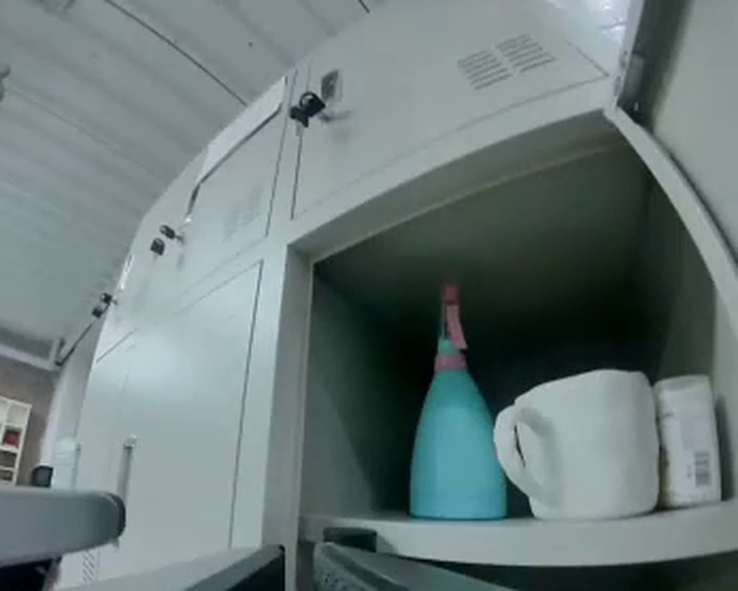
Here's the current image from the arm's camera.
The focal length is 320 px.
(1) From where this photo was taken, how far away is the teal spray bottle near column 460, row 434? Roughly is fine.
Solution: Around 25 centimetres.
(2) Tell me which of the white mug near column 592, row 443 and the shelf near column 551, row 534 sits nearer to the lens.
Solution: The shelf.
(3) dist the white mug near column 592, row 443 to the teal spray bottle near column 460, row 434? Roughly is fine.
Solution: Around 10 centimetres.
